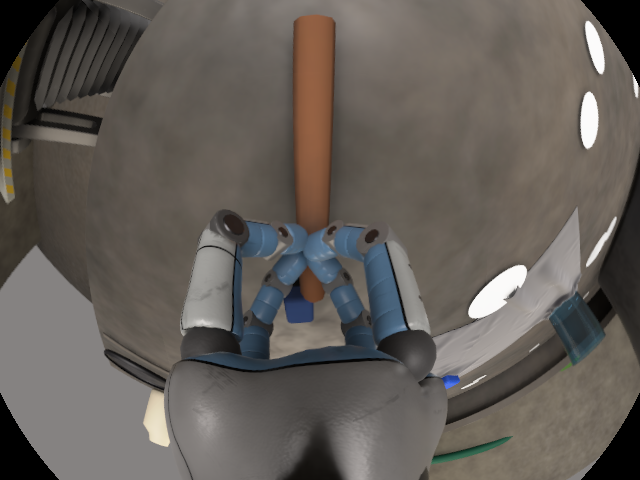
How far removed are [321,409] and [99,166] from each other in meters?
0.213

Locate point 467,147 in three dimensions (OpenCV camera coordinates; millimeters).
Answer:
(98, -61, 109)

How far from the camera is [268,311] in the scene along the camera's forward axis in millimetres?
109

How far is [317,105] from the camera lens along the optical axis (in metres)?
0.082

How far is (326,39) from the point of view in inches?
2.54

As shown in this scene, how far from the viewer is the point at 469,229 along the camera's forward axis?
0.487 feet

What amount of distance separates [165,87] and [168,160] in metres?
0.049

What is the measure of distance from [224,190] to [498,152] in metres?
0.195

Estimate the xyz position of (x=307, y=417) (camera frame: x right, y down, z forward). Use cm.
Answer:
(-0.2, 2.5, 2.3)

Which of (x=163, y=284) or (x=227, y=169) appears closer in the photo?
(x=227, y=169)

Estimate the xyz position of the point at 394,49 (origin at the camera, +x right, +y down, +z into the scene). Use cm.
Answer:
(4.0, -10.2, 7.7)

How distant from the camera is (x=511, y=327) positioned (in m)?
0.302

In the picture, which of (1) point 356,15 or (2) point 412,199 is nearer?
(1) point 356,15

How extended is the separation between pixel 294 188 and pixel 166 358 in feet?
1.502

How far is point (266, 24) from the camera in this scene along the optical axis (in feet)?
0.222

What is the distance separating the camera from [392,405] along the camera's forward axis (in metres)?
0.024

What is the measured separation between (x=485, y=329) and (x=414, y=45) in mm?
410

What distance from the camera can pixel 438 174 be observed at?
4.78 inches

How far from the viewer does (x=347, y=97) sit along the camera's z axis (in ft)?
0.313

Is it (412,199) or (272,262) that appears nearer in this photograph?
(412,199)

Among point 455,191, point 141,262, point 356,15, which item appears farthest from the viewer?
point 141,262

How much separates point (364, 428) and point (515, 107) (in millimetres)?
193

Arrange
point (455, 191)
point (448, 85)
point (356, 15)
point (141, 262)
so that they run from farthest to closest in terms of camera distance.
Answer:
point (141, 262) > point (455, 191) > point (448, 85) > point (356, 15)
